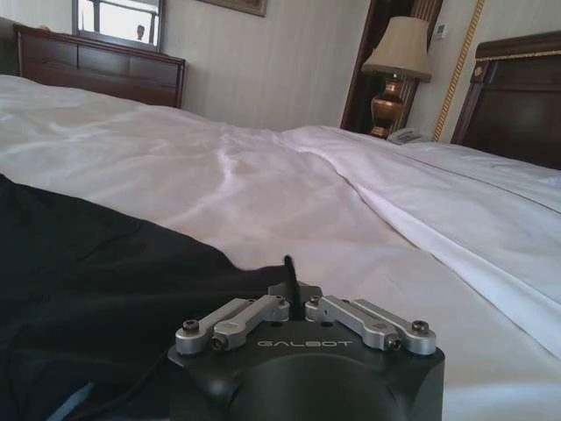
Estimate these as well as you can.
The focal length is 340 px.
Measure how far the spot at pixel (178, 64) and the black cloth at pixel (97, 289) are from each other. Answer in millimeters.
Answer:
2702 millimetres.
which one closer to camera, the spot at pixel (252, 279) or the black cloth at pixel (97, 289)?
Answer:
The black cloth at pixel (97, 289).
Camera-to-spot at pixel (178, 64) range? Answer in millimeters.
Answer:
2564 millimetres.
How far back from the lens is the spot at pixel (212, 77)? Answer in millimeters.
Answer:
3065 millimetres.
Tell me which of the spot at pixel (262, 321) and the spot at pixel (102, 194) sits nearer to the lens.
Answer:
The spot at pixel (262, 321).
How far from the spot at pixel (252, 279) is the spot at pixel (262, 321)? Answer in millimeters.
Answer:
114 millimetres.
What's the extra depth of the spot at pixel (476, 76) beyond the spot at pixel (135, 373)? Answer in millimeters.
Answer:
1517 millimetres.
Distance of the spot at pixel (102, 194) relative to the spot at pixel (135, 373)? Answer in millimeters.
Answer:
260 millimetres.
